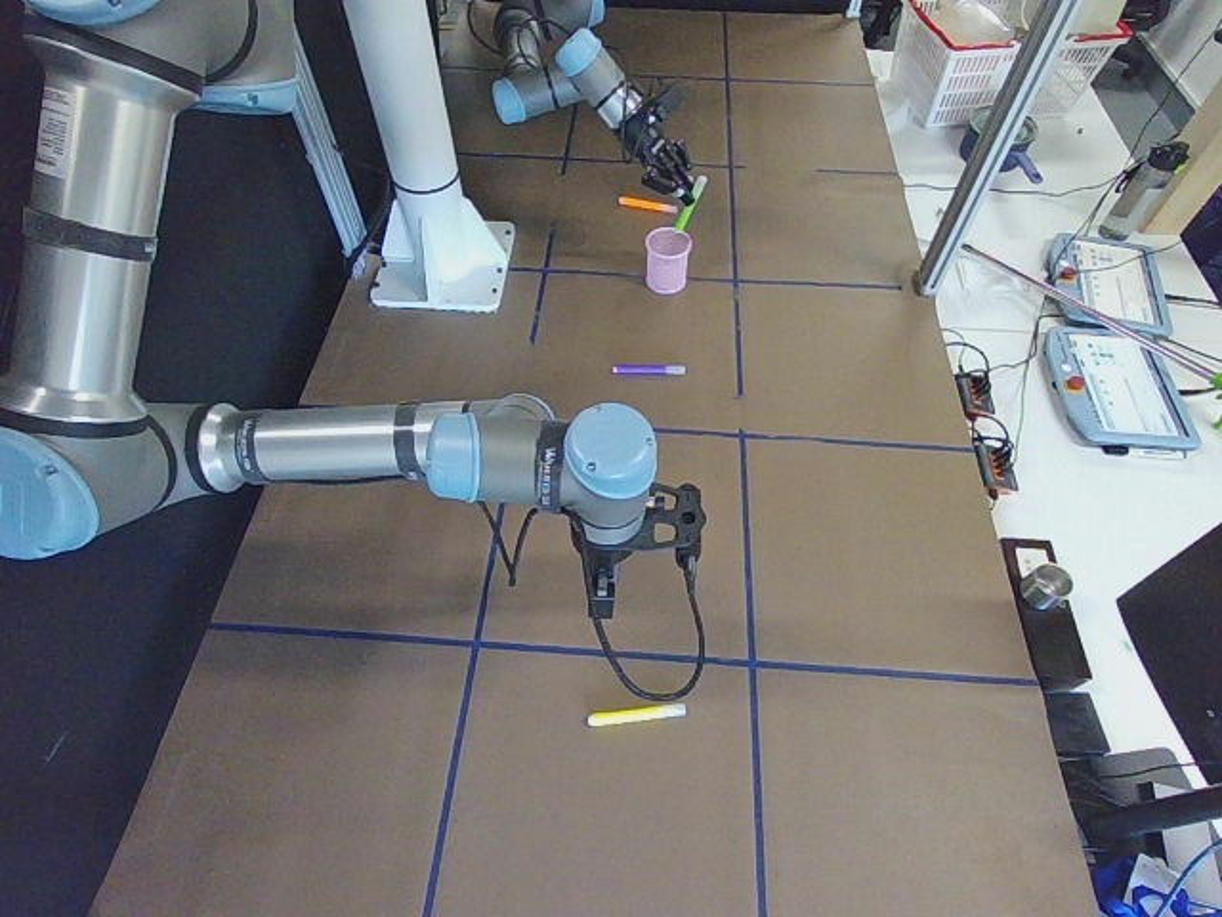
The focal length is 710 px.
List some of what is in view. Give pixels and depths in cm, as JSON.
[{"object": "aluminium frame post", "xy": [1014, 98], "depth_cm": 110.2}, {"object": "black monitor", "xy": [1175, 614], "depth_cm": 90.5}, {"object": "grey water bottle", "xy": [1140, 188], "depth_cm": 157.2}, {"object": "blue saucepan", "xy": [980, 121], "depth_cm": 120.6}, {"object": "white plastic basket red rim", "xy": [953, 60], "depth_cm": 180.7}, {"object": "small metal cup", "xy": [1047, 585], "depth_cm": 109.1}]
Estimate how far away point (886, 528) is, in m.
1.13
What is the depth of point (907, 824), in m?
0.89
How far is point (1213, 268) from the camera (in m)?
1.73
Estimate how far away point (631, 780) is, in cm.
91.7
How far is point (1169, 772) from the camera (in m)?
1.01
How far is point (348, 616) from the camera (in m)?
1.05
